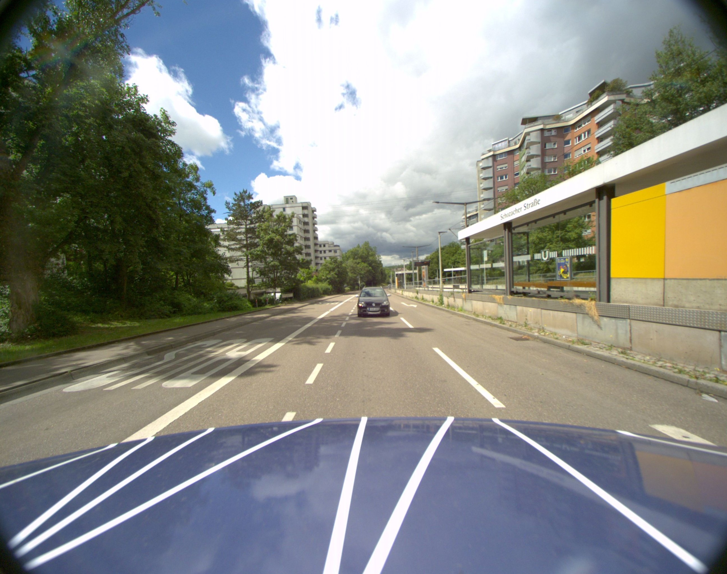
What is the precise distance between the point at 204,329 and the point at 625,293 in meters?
12.9

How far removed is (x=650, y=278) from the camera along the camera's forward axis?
173 inches

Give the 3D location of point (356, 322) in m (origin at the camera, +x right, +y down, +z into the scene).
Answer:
(-0.38, 1.51, 11.70)

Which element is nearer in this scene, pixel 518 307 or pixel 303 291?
pixel 518 307

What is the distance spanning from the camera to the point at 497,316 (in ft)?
31.4

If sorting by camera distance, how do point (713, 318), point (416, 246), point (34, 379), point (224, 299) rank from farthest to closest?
point (416, 246) → point (224, 299) → point (34, 379) → point (713, 318)

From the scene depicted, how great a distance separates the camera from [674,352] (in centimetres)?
404

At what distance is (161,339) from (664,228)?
12724 millimetres

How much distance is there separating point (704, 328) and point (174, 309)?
22.1 metres

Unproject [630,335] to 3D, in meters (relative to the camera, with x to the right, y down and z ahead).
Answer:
(4.92, 0.86, 4.74)

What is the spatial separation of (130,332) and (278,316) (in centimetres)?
684

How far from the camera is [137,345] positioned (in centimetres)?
773

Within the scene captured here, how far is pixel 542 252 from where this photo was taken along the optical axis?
3303cm

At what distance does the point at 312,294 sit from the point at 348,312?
18543 mm

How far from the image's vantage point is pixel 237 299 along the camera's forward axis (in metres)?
20.0

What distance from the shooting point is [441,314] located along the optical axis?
45.4 ft

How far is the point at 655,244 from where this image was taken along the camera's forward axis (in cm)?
426

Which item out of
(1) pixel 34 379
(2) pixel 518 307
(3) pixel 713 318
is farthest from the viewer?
(2) pixel 518 307

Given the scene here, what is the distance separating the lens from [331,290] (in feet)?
154

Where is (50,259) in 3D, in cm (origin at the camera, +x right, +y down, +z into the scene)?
(-1056, -101, 857)

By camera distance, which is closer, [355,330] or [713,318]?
[713,318]

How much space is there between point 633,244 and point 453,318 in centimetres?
763

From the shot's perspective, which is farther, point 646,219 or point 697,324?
point 646,219
